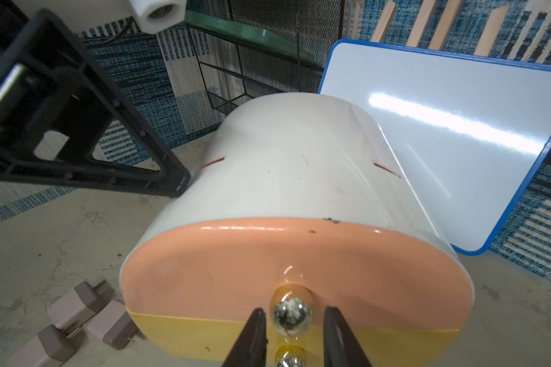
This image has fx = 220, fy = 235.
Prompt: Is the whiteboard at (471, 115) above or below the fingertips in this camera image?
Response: above

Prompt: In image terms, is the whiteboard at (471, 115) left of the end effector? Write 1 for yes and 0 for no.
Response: 0

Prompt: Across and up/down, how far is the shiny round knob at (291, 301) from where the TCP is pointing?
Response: left 0.1 inches and up 0.2 inches

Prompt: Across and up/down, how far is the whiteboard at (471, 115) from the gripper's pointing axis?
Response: right 8.4 inches and up 1.9 inches

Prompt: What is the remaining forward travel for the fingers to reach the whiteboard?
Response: around 8.8 inches

